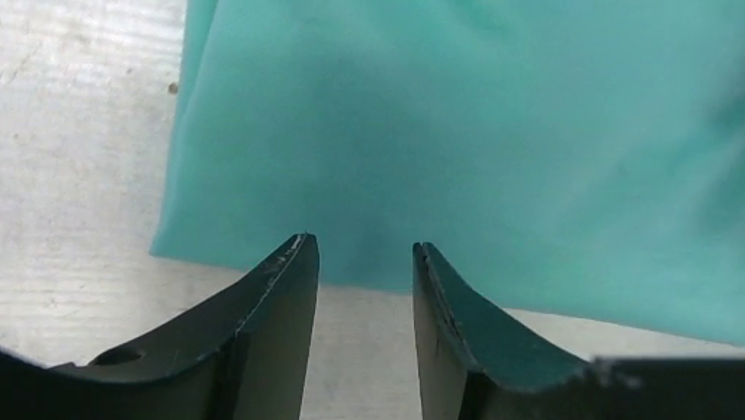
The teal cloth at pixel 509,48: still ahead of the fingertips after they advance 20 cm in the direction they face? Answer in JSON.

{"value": false}

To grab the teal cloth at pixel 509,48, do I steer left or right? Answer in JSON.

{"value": "right"}

